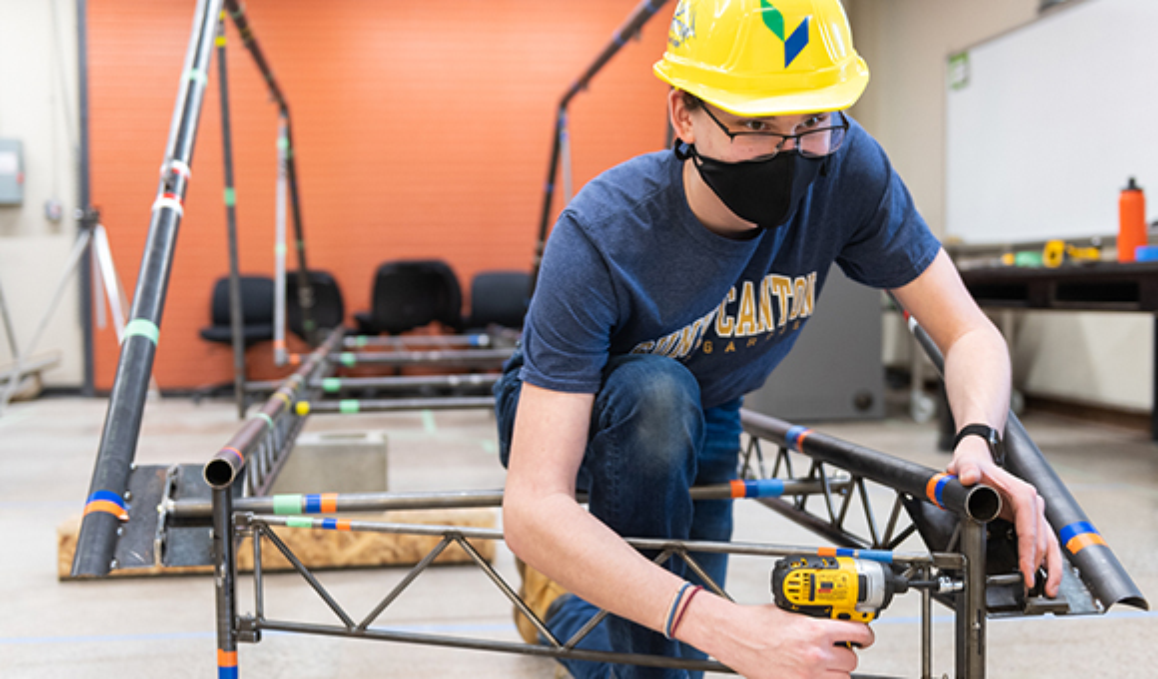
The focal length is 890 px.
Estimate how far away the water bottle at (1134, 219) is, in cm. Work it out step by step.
Opposite edges: (1132, 177), (1132, 262)
Physical size ≈ 31.4 cm
Size in the image = 262 - 177 = 85 px
Distance = focal length × physical size / size in the image = 890 × 31.4 / 85 = 328.8 cm
